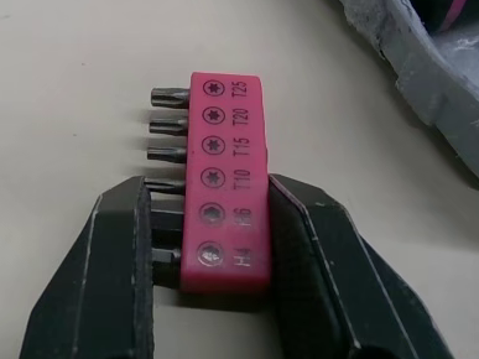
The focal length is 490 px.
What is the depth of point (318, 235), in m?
0.070
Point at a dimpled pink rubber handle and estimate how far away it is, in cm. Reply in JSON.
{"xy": [228, 228], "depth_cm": 8.7}
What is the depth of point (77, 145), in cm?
10.5
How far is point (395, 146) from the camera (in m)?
0.107
